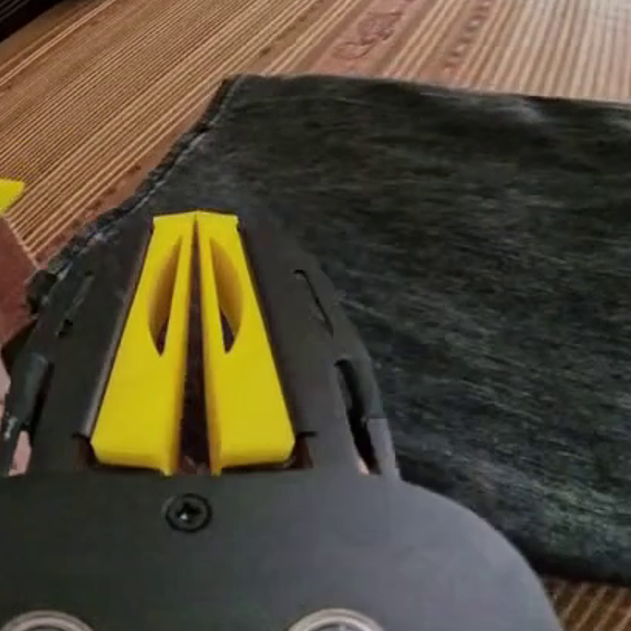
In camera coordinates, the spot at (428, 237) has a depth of 28.6 cm.
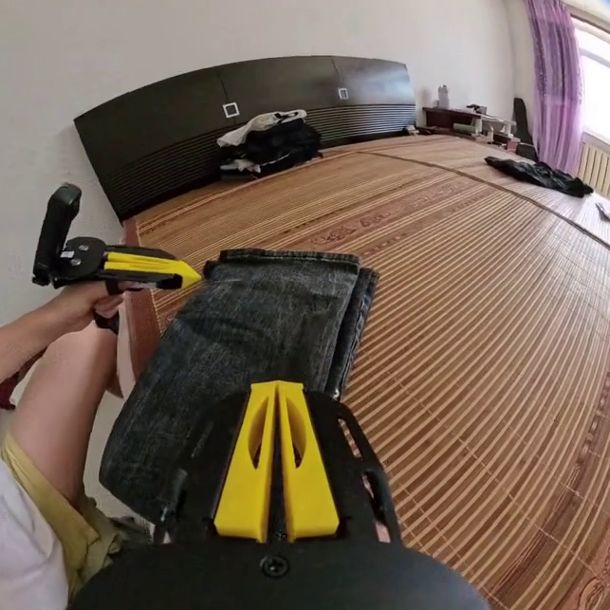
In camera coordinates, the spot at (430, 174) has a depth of 93.4 cm.
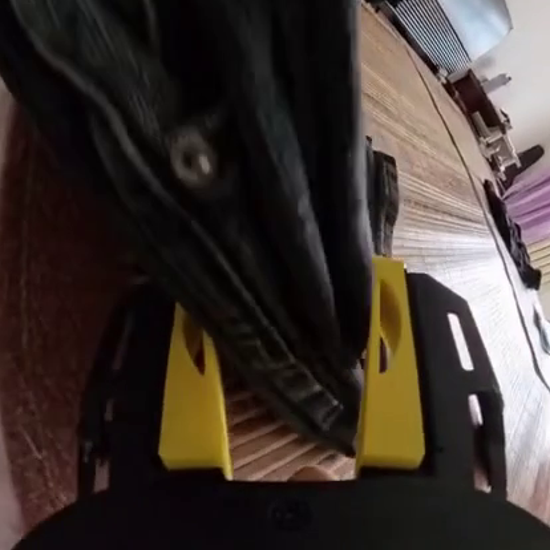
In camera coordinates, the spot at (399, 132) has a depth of 73.6 cm.
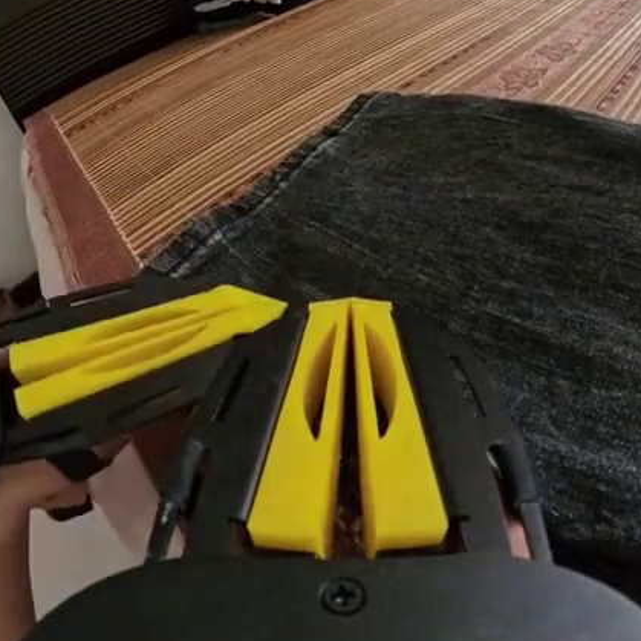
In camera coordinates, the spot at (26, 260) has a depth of 139.1 cm.
